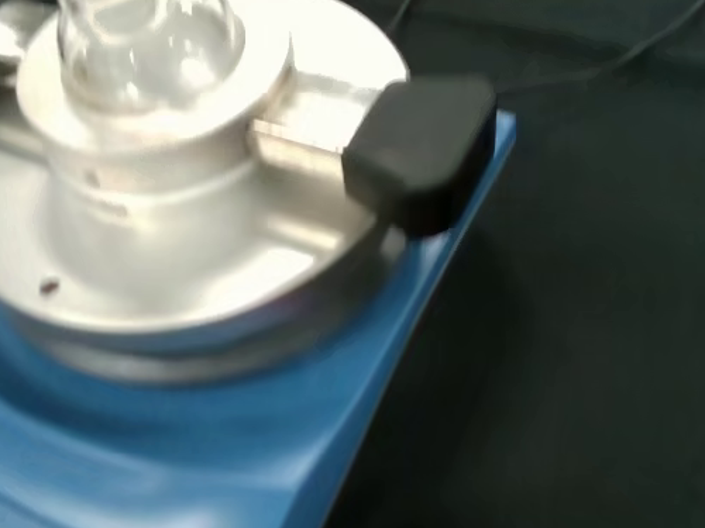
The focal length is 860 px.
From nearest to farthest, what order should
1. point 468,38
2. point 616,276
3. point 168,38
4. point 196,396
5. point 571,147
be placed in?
point 168,38
point 196,396
point 616,276
point 571,147
point 468,38

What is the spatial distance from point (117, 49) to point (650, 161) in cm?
22.2

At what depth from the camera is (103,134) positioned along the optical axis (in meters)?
0.228

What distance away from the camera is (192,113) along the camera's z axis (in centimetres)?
22.3

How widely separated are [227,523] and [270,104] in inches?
4.42

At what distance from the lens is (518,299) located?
12.59 inches

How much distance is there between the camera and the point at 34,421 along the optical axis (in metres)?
0.254

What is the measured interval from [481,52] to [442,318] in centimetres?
15.0

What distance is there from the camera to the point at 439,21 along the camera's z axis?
16.72 inches

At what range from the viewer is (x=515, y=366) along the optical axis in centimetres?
30.3

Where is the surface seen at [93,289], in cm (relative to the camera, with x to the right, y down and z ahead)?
(-7.3, 0.7, 24.1)

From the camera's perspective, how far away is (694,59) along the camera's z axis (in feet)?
1.251

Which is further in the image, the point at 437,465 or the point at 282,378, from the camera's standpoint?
the point at 437,465

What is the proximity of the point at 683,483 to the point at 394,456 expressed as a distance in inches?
3.50

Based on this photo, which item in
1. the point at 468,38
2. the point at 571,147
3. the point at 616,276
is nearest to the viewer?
the point at 616,276

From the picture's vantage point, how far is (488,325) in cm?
31.4

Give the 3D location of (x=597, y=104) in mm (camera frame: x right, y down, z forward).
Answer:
(104, -68, 374)

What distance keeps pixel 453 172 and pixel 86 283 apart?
109 millimetres

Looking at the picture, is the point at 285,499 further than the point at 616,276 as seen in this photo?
No

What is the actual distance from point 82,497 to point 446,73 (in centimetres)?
25.3

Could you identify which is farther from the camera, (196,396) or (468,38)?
(468,38)

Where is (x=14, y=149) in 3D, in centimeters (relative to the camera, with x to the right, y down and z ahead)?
(-10.9, -3.7, 27.5)

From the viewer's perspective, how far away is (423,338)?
315 millimetres
